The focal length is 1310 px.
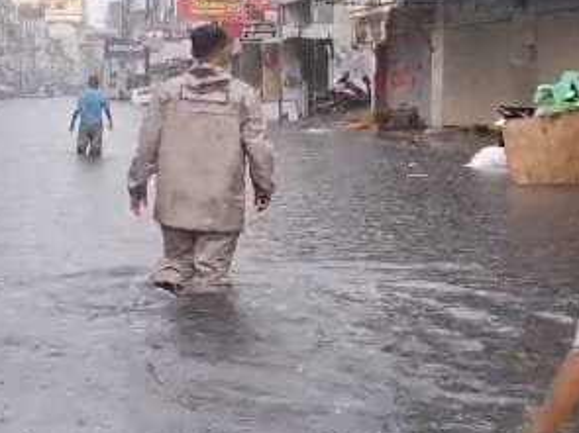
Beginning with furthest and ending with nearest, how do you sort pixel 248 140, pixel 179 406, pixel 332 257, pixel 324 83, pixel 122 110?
pixel 122 110, pixel 324 83, pixel 332 257, pixel 248 140, pixel 179 406

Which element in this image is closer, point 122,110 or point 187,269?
point 187,269

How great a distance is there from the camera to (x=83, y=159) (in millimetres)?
20550

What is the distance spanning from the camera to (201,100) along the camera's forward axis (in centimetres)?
734

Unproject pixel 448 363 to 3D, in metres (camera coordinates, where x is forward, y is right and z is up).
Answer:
(5.98, 0.70, -0.65)

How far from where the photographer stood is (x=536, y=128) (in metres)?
14.8

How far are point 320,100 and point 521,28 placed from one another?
17.0 m

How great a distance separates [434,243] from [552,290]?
2260 mm

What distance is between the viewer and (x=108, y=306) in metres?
7.20

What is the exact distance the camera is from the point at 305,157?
2125cm

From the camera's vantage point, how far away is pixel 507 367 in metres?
5.95

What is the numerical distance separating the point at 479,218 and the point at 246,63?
51.8 meters

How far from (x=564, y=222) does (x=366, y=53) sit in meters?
28.3

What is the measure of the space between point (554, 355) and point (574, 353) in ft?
11.8

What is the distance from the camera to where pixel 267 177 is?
7.21 metres

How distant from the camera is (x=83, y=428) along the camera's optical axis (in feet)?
15.4

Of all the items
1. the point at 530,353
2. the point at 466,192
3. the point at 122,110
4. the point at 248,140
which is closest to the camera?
the point at 530,353

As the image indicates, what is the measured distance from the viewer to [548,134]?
48.2 feet

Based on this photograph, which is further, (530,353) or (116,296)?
(116,296)

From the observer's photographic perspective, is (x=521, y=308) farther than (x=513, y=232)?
No

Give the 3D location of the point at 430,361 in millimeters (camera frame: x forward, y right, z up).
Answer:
(6022, 623, -646)

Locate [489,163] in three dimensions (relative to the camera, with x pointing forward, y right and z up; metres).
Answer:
(17.92, 2.64, 0.71)

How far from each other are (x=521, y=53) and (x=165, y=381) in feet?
69.2
